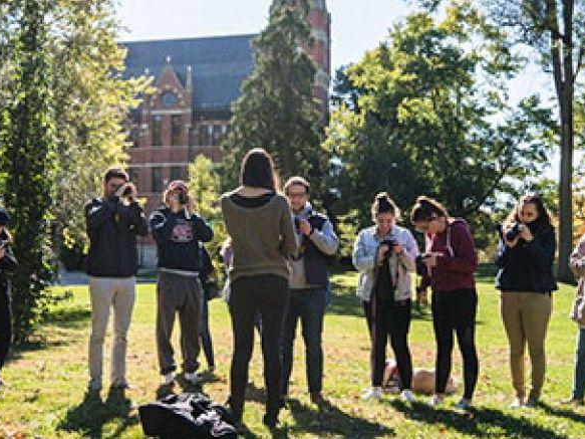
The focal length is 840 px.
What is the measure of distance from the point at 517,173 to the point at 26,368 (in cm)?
3671

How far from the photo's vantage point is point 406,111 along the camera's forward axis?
42.6m

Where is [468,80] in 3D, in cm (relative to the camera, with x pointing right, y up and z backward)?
(906, 714, -4313)

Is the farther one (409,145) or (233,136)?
(409,145)

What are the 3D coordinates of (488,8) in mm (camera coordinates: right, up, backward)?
(6348, 6837, -27107)

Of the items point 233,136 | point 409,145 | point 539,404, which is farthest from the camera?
point 409,145

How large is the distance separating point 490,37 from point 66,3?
13713 mm

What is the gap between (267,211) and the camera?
6.79 meters

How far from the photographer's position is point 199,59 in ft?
235

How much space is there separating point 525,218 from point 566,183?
20705mm

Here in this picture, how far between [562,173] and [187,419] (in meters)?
23.9

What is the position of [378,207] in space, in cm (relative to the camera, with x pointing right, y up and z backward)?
(86, 12, -835)

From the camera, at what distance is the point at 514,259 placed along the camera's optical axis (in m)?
8.01

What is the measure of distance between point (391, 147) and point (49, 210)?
30831 mm

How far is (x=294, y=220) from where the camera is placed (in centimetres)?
752

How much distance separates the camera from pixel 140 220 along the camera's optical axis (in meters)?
8.64

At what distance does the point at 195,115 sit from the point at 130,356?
56657 millimetres

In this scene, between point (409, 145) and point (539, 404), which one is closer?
point (539, 404)

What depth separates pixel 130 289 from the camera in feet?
28.3

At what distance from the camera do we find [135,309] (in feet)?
76.7

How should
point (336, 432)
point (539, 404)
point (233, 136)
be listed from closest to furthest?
point (336, 432)
point (539, 404)
point (233, 136)

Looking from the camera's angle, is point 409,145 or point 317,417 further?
point 409,145

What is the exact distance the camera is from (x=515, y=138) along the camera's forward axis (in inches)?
1713
